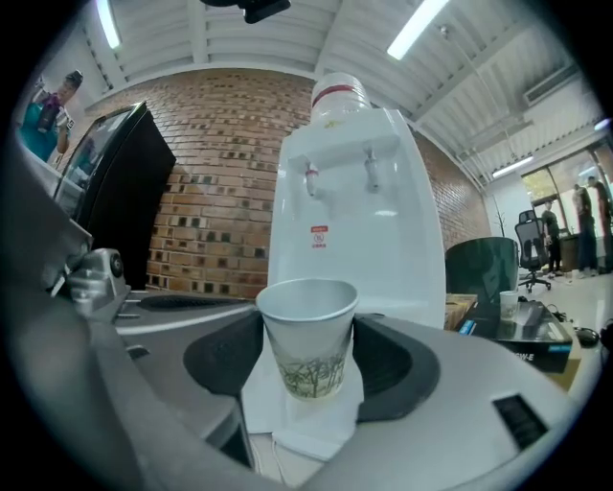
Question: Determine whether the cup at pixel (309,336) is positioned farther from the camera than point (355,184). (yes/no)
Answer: no

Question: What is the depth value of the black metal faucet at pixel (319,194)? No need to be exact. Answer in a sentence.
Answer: No black metal faucet in view, so I can't say.

